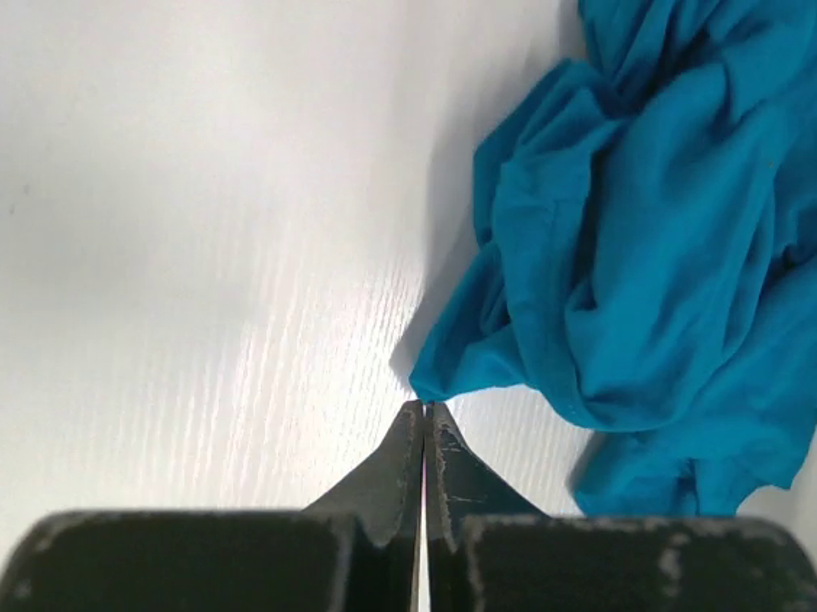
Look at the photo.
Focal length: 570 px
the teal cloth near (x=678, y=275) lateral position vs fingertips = right 101 mm
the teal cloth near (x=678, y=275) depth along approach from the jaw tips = 82 mm
